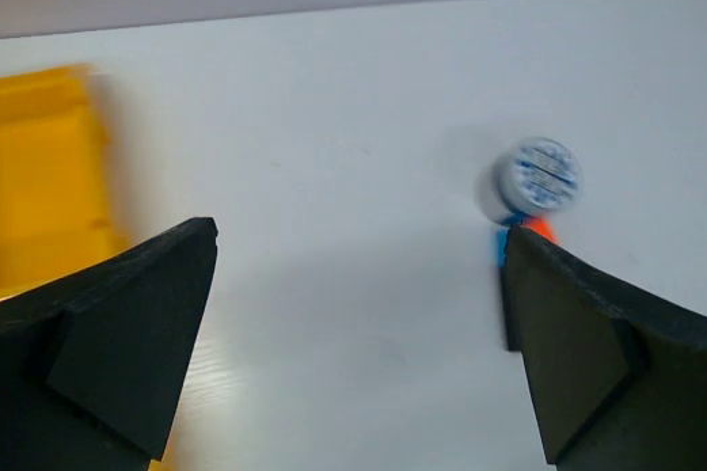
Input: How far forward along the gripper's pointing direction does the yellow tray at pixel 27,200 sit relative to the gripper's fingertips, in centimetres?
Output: 15.9 centimetres.
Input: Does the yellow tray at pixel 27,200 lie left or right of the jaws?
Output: Left.
